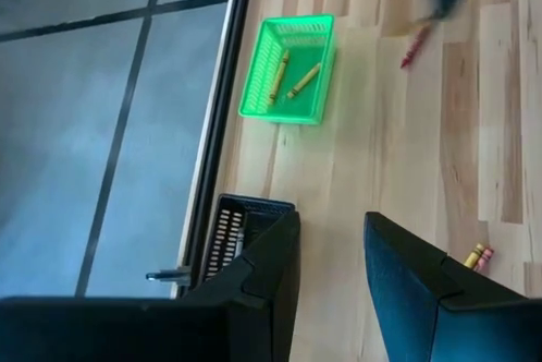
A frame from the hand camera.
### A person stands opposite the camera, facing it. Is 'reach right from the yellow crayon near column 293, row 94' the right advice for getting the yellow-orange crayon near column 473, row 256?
no

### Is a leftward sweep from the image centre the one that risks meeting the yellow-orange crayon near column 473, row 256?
no

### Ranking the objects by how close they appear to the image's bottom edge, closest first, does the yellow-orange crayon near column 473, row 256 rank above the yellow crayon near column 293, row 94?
yes

